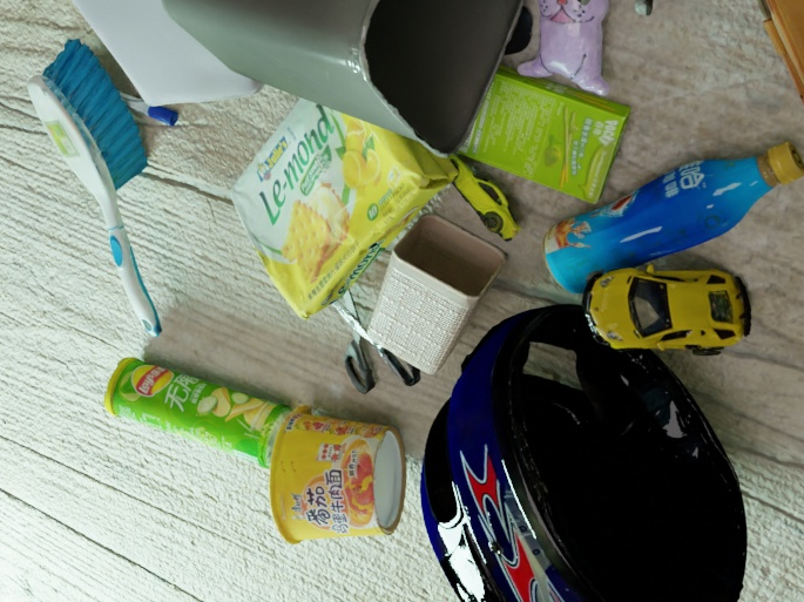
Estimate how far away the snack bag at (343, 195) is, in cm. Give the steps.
Endpoints: (448, 158), (297, 315)
Actual span: about 20.0 cm
Span in the image = sqrt((448 - 297)^2 + (315 - 158)^2) = 218 px
Focal length: about 1080 px
Depth = focal length * actual span / span in the image = 1080 * 20.0 / 218 = 99.1 cm
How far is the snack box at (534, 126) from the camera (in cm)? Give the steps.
Endpoints: (481, 107), (615, 156)
Actual span: about 12.4 cm
Span in the image = sqrt((615 - 481)^2 + (156 - 107)^2) = 143 px
Depth = focal length * actual span / span in the image = 1080 * 12.4 / 143 = 93.7 cm
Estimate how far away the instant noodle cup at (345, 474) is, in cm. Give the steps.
Endpoints: (269, 474), (405, 474)
Actual span: about 14.2 cm
Span in the image = 405 - 269 = 136 px
Depth = focal length * actual span / span in the image = 1080 * 14.2 / 136 = 112.8 cm
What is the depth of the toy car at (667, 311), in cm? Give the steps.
Endpoints: (583, 307), (752, 313)
Actual span: about 13.7 cm
Span in the image = sqrt((752 - 583)^2 + (313 - 307)^2) = 169 px
Depth = focal length * actual span / span in the image = 1080 * 13.7 / 169 = 87.6 cm
